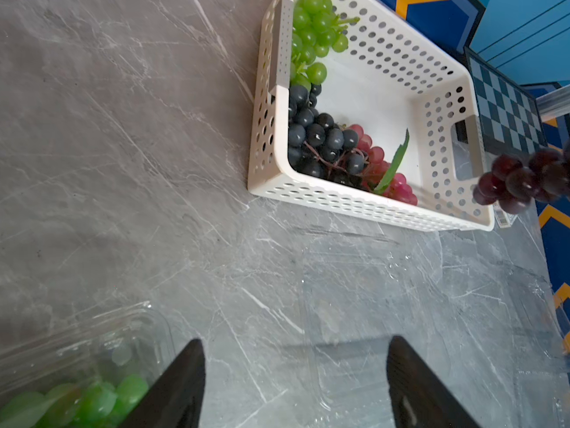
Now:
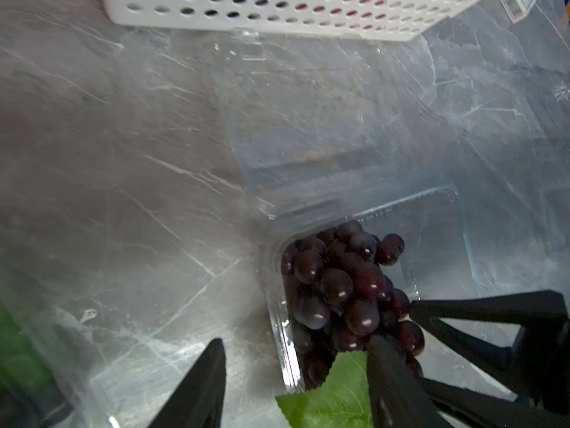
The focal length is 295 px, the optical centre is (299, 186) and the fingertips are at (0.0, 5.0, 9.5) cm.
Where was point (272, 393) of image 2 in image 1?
out of view
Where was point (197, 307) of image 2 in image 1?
out of view
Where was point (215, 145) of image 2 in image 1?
[288, 290]
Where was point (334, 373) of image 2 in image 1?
out of view
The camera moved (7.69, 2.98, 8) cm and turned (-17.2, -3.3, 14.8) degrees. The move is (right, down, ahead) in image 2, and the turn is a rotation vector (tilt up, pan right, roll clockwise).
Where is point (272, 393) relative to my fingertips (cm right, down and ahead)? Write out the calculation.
Match in image 1: out of view, so can't triangulate
Estimated depth ≈ 20.5 cm
Right of the camera ≈ -1.9 cm
Down from the camera ≈ 13.5 cm
Offset = (right, down, depth) - fingertips = (-1.9, 13.5, 20.5) - (0.0, 5.0, 9.5) = (-1.9, 8.5, 11.0) cm
Would the fingertips close on that exact spot? no
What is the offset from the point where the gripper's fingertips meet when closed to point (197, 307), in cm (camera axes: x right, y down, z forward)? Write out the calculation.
Match in image 1: out of view, so can't triangulate
Estimated depth ≈ 19.0 cm
Right of the camera ≈ -6.6 cm
Down from the camera ≈ 7.3 cm
Offset = (right, down, depth) - fingertips = (-6.6, 7.3, 19.0) - (0.0, 5.0, 9.5) = (-6.6, 2.3, 9.5) cm
Would the fingertips close on that exact spot? no
